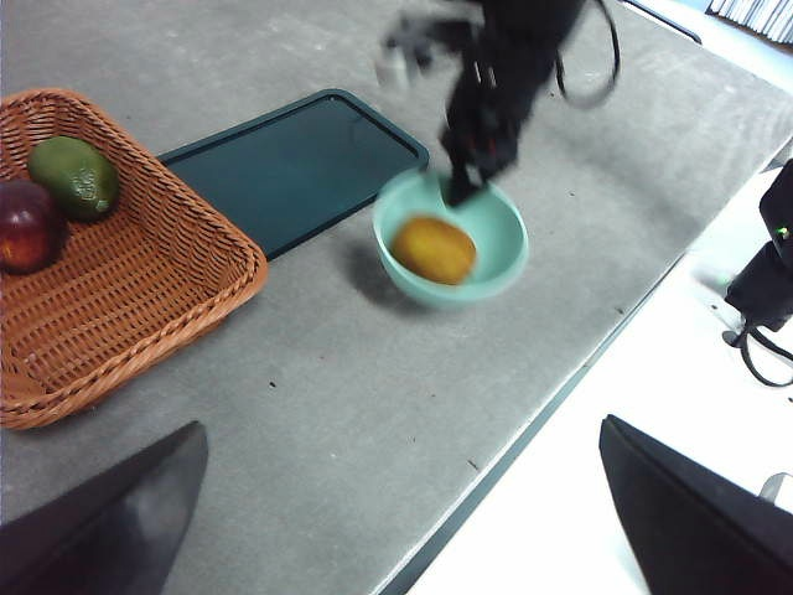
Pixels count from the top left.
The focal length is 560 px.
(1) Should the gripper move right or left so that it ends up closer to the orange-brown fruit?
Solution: right
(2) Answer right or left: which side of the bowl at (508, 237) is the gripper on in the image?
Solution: left
